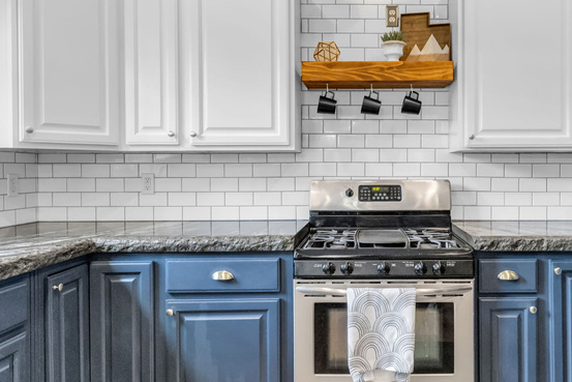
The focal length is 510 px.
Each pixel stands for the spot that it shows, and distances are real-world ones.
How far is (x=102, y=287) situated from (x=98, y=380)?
15.3 inches

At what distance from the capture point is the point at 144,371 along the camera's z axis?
228 cm

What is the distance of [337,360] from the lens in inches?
83.1

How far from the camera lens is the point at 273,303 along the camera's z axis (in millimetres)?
2204

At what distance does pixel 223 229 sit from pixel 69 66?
1.01 metres

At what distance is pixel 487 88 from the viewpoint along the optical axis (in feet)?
7.80

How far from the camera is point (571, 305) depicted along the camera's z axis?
200 cm

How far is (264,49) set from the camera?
253cm

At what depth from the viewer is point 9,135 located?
2.39 meters

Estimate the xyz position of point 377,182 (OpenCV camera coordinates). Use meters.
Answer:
(0.49, -0.04, 2.67)

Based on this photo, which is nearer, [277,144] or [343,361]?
[343,361]

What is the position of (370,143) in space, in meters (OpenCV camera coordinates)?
(0.48, -0.26, 2.79)

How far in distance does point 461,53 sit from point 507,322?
4.21 ft

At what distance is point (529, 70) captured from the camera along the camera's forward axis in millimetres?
2338

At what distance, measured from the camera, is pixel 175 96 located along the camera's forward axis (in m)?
2.59

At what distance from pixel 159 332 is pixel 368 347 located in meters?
0.88

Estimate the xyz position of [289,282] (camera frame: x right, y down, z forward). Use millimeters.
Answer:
(24, 386, 2216)

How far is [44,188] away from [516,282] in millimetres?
2480

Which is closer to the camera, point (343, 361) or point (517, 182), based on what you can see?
point (343, 361)

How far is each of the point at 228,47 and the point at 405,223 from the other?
1.27 metres

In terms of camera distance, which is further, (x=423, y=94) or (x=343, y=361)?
(x=423, y=94)
